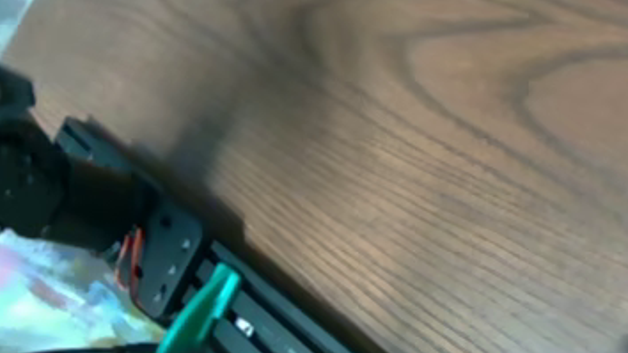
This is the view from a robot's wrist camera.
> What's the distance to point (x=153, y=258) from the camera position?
Looks like 0.422 meters.
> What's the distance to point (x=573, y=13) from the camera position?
Looks like 0.290 meters.
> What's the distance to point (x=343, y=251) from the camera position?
Looks like 0.345 meters.
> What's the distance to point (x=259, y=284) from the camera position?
Looks like 0.359 meters.
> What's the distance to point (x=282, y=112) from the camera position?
Looks like 0.426 meters.
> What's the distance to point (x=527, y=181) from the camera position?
Looks like 0.277 meters.
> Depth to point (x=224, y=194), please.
I'd say 0.440 meters.
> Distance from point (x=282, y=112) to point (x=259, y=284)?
roughly 0.131 meters
